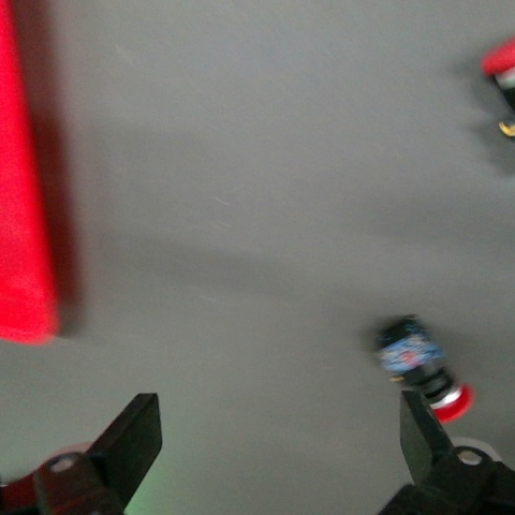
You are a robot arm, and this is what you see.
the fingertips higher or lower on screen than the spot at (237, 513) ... higher
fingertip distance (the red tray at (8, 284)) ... 34.7 cm
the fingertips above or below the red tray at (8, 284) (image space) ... below
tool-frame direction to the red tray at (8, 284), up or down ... up
